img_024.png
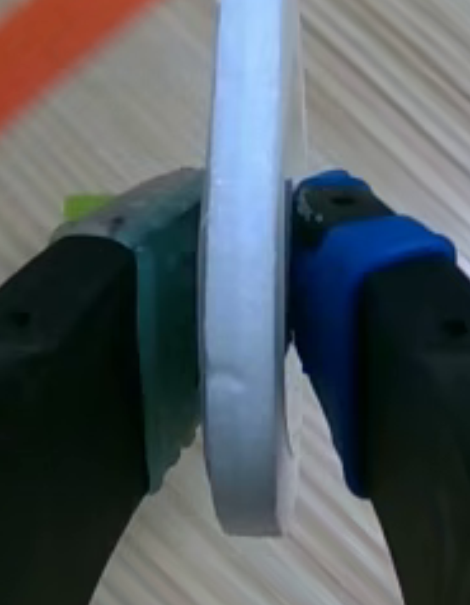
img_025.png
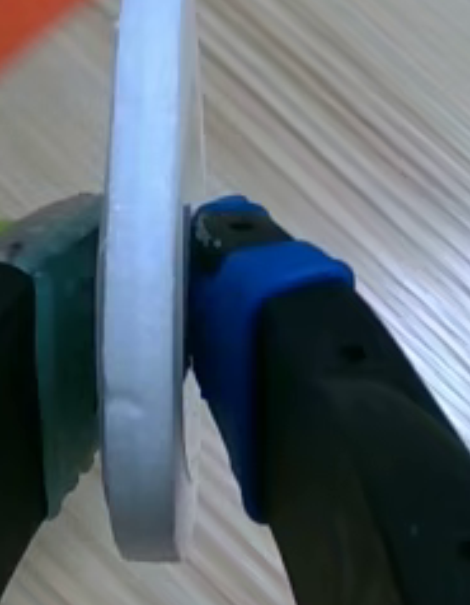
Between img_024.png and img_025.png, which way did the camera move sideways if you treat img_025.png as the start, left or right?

left

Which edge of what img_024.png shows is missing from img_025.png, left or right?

left

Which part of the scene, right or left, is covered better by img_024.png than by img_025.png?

left

